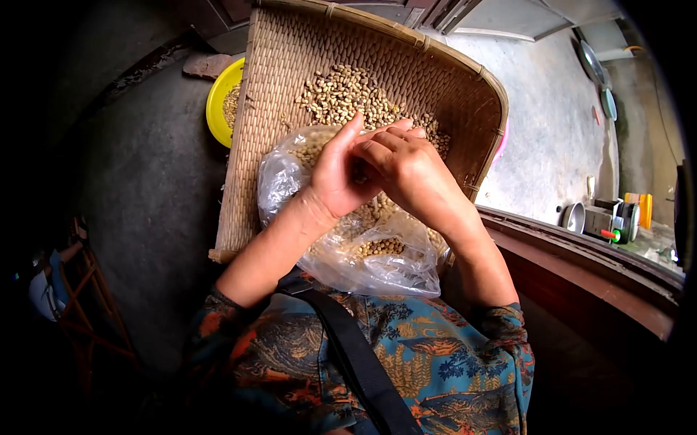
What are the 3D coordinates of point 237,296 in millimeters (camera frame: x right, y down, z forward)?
(-146, 104, 251)

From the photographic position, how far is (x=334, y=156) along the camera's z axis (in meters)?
0.238

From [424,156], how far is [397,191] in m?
0.042

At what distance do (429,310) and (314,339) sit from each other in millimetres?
127

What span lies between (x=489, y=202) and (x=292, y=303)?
1102 mm

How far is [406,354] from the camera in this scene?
0.589 feet

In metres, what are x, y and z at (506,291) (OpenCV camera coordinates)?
(0.220, 0.105, 0.245)

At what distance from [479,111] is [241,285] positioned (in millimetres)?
440

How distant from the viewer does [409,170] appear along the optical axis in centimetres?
19.1

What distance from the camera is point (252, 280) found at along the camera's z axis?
0.256 metres

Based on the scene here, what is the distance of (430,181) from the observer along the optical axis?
198 mm

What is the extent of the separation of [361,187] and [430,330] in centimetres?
17.7

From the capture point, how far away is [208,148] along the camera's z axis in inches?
30.15

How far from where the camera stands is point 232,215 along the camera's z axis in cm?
34.8

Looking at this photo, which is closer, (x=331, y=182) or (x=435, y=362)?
(x=435, y=362)

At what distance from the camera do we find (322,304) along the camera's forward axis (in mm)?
212

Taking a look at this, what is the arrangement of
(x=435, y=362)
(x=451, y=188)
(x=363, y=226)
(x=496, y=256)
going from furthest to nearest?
(x=363, y=226) → (x=496, y=256) → (x=451, y=188) → (x=435, y=362)

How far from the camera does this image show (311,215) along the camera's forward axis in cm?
25.5

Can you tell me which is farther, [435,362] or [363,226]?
[363,226]

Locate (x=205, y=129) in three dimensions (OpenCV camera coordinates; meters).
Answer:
(-0.603, -0.362, 0.736)

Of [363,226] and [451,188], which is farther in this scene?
[363,226]

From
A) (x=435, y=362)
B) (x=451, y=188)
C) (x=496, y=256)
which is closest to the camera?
(x=435, y=362)

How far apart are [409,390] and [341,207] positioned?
0.208 m
